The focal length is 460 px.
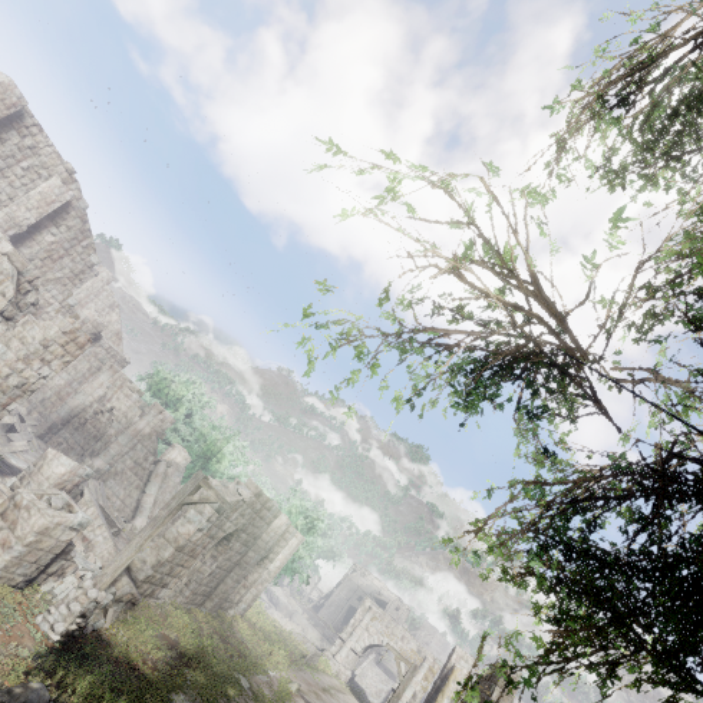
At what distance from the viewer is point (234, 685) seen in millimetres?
16164

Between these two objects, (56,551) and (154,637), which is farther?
(154,637)

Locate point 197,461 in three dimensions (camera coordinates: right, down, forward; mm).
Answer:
(-11777, 8442, 34429)

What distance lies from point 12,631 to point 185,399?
38218 millimetres

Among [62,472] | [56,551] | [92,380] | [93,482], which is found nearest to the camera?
[56,551]

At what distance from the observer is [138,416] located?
27732mm

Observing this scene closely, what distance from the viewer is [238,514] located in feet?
64.4

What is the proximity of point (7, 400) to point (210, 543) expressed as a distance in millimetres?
9555

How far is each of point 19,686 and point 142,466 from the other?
19388mm

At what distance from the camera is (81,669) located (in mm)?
9580

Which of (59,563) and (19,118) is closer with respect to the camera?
(59,563)

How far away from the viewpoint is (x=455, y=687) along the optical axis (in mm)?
26470

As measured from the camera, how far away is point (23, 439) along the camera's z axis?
2218cm

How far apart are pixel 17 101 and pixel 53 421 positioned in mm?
17344

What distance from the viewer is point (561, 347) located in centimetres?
254

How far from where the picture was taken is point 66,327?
13.6 meters

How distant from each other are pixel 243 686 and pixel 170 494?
12122 mm

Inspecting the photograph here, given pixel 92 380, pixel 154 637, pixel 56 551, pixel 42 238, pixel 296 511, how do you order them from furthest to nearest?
pixel 296 511 → pixel 92 380 → pixel 42 238 → pixel 154 637 → pixel 56 551

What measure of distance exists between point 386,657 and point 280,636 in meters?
56.8

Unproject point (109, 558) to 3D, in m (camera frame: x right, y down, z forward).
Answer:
(-8.05, 6.93, 14.88)

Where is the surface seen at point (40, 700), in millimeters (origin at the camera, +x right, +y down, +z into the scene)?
(-5483, 6177, 7782)

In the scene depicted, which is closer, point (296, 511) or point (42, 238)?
point (42, 238)

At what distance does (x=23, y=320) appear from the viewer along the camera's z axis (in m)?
13.7
